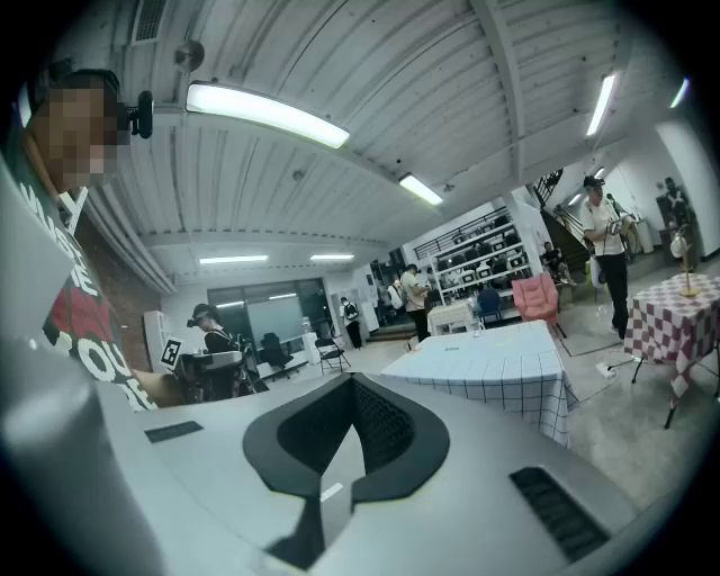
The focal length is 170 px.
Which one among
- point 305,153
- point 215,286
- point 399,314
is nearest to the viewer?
point 305,153

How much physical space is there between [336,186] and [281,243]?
151.4 cm

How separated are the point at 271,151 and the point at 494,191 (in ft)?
13.96

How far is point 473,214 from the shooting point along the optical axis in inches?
279.38

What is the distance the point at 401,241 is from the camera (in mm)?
4869

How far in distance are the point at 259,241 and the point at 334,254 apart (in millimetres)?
1812

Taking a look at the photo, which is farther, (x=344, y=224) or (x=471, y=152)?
(x=344, y=224)

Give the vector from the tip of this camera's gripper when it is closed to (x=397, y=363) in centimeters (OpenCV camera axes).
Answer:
(24.2, 39.6, 83.9)

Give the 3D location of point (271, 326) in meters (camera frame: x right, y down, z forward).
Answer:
(-2.412, 1.085, 4.422)

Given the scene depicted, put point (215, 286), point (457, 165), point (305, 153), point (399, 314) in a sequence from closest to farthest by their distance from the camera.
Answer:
point (305, 153)
point (457, 165)
point (215, 286)
point (399, 314)

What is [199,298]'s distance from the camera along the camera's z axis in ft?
10.96

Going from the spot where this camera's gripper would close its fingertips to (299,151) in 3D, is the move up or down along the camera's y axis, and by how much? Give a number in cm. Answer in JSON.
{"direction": "up", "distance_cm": 152.3}

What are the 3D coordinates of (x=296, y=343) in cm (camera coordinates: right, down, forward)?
(-179.1, 162.3, 468.8)

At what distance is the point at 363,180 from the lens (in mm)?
2244

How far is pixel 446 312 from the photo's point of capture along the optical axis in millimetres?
2431

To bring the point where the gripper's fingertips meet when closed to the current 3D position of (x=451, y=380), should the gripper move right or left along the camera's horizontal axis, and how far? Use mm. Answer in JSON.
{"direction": "right", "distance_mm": 379}

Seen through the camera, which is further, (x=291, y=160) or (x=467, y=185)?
(x=467, y=185)

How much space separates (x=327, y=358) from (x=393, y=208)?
325.4 centimetres

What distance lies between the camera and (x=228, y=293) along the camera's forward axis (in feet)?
12.97

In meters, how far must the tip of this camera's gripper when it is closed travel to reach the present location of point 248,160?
2.19

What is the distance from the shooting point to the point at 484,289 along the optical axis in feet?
9.40

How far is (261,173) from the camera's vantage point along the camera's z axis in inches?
62.96

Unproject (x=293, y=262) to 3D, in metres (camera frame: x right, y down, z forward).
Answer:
(-1.845, -0.725, 4.655)

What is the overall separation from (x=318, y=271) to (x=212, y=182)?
14.112ft

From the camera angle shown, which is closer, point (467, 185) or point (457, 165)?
point (457, 165)

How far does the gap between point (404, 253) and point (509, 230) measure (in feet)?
13.40

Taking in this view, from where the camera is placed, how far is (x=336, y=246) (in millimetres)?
3922
